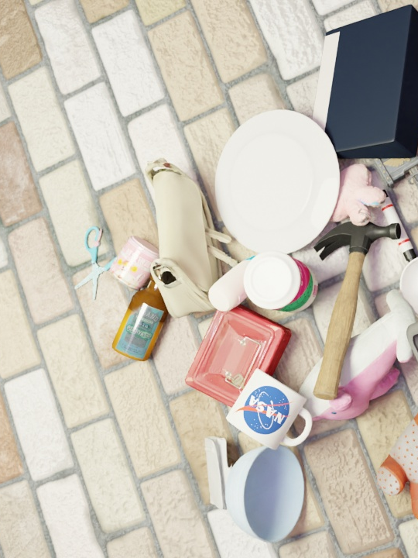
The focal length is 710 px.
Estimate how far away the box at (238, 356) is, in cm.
117.7
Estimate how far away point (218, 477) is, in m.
1.165
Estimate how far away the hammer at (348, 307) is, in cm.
109.6
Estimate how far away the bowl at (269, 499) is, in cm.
113.3
